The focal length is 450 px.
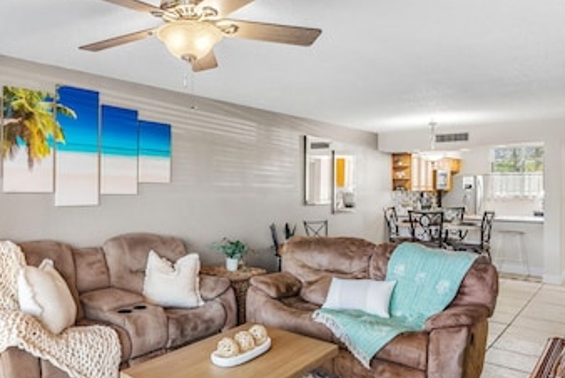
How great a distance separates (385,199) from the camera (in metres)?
8.76

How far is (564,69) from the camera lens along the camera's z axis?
14.3 feet

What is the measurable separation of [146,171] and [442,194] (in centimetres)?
707

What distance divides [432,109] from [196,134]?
302 centimetres

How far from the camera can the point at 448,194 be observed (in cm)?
973

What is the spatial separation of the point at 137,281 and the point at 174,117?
1.71 m

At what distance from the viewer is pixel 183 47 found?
2.10 m

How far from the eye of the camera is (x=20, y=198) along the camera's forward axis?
3.05m

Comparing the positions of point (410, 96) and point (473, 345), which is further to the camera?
point (410, 96)

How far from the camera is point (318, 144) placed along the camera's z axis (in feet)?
22.0

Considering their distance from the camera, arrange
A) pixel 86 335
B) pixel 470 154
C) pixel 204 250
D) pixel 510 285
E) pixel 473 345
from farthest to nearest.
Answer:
pixel 470 154
pixel 510 285
pixel 204 250
pixel 473 345
pixel 86 335

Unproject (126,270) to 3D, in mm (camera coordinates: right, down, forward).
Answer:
(-1324, 685, 3566)

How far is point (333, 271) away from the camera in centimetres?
393

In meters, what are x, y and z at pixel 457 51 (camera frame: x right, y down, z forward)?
(1.20, -0.99, 3.67)

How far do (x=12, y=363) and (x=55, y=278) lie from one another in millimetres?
705

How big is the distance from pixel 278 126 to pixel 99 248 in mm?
3057

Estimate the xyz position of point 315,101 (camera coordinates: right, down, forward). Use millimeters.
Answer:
(297, -963, 5258)

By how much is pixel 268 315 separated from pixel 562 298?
4.59 m

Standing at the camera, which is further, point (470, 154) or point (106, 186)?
point (470, 154)

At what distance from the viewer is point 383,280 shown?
3669mm

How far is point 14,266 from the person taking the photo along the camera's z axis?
267 cm

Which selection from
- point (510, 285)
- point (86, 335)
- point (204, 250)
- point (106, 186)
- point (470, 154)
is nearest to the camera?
point (86, 335)

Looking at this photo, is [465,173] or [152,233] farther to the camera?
[465,173]
